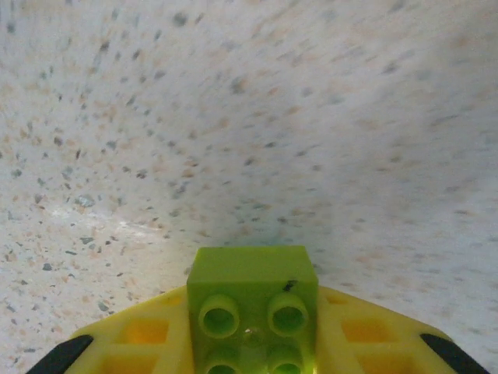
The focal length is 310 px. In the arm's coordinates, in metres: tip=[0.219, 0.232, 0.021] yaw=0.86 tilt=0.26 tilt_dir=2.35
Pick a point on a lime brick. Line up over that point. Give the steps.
Lime brick: pixel (253, 272)
Where the gripper would land: (254, 303)
Offset right in the picture ≈ -0.001 m
Offset up in the picture ≈ 0.016 m
Picture right, in the arm's axes = (cos(yaw), sin(yaw)) = (cos(0.86), sin(0.86)) = (0.652, 0.758)
Picture up, in the arm's axes = (-sin(yaw), cos(yaw)) = (-0.758, 0.652)
Move = offset right × picture right + offset up × picture up = -0.001 × (0.652, 0.758) + 0.016 × (-0.758, 0.652) = (-0.013, 0.010) m
New position = tip + move = (0.219, 0.232) + (-0.013, 0.010) = (0.206, 0.242) m
Distance to move = √((-0.013)² + 0.010²) = 0.016 m
Lined up before moving (within 0.02 m)? 0.016 < 0.02, so yes
